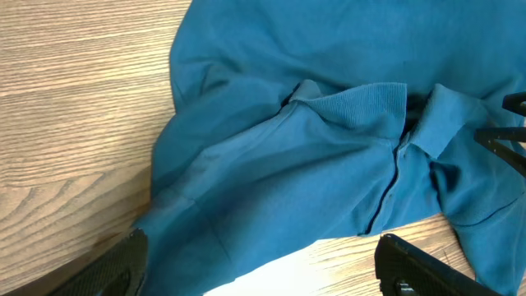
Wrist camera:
left or right to line up w/ the blue fabric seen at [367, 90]?
=> right
How deep is the blue fabric relative to the fingertips, in the gripper's pointing direction (cm)?
=> approx. 18.8 centimeters
